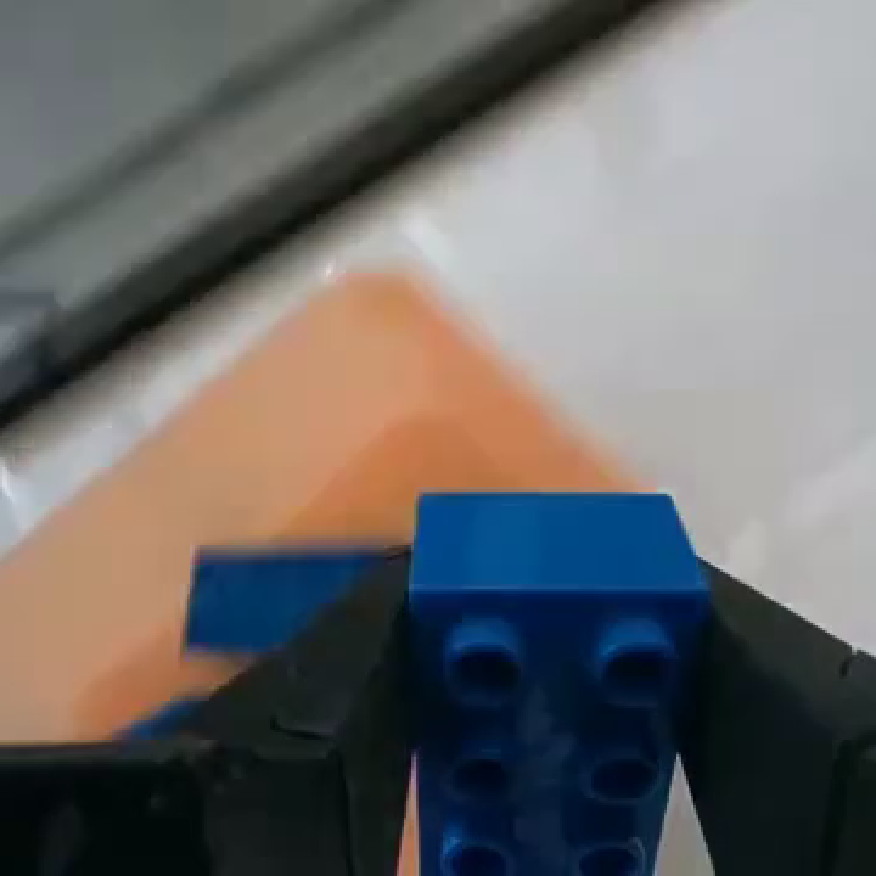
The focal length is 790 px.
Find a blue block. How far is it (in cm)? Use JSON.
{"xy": [553, 655], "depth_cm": 8.3}
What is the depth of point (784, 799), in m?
0.068
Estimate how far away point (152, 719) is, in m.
0.248
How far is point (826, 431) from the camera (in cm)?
25.0
